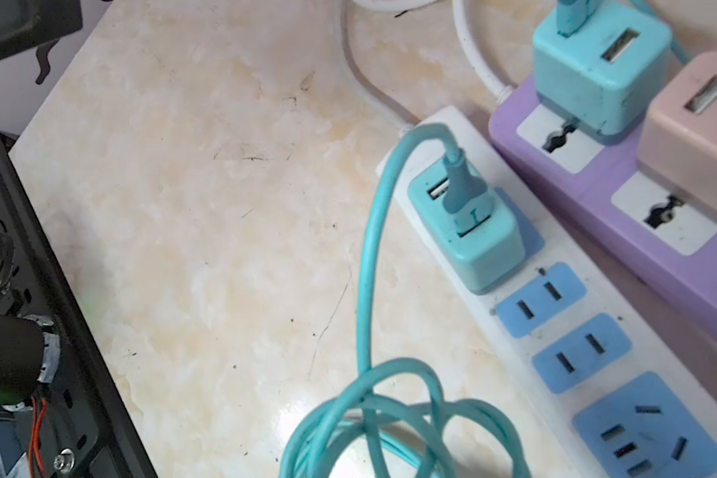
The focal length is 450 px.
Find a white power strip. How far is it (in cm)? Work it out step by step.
Location: (665, 456)
Edge pixels: (520, 386), (623, 297)
Apparent size = √((623 - 520)² + (386 - 297)²) = 136 px
Real size ≈ 5.1 cm
Distance from the camera = focal length × real size / apparent size = 450 × 5.1 / 136 = 16.9 cm
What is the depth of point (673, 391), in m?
0.160
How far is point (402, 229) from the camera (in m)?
0.255
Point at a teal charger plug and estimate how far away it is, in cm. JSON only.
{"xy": [468, 219], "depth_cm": 15.8}
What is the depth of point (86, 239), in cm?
39.2
